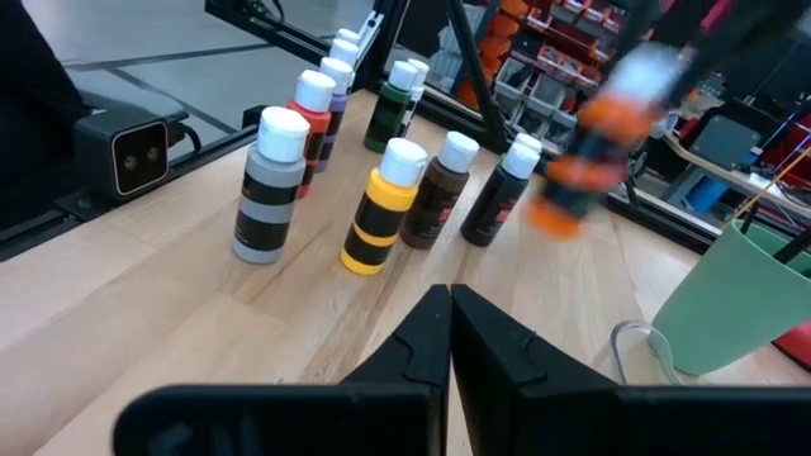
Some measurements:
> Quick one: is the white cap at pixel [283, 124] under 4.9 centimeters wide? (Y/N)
Y
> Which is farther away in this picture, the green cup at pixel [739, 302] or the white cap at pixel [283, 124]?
That would be the green cup.
